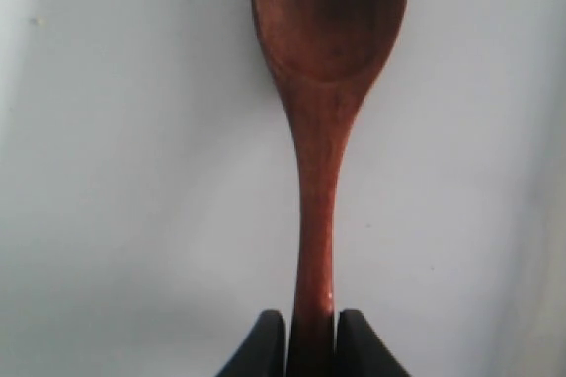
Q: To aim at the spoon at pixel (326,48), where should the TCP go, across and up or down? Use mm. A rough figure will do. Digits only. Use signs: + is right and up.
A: 4, 68
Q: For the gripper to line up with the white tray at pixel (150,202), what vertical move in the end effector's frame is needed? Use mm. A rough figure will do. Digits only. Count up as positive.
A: 25
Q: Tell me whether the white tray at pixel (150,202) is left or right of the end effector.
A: left
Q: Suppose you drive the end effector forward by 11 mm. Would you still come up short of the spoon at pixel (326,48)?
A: Yes
